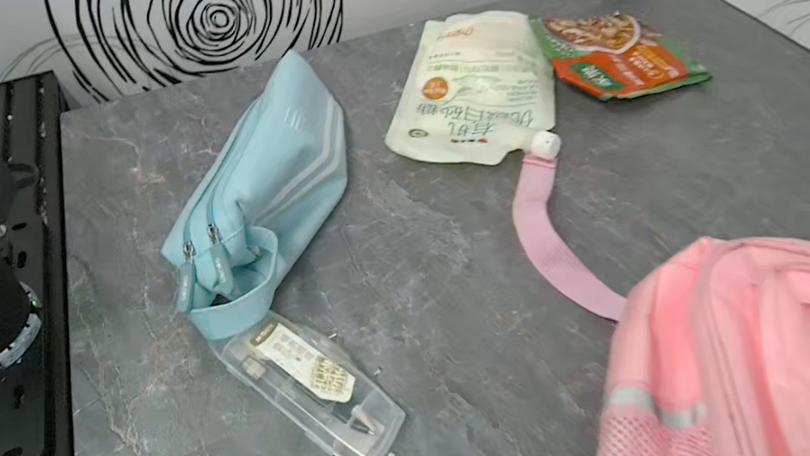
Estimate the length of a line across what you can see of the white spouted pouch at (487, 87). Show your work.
True size ≈ 13.4 cm
Edge pixels: (404, 87), (553, 87)
Apparent size = 553 - 404 = 149 px
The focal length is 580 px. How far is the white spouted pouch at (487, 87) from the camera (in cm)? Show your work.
Depth = focal length · true size / apparent size = 580 · 13.4 / 149 = 52.2 cm
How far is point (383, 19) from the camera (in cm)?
70.6
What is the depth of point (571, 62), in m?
0.534
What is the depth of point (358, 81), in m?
0.571
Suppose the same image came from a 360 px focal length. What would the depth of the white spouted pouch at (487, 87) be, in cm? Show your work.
Depth = focal length · true size / apparent size = 360 · 13.4 / 149 = 32.4 cm
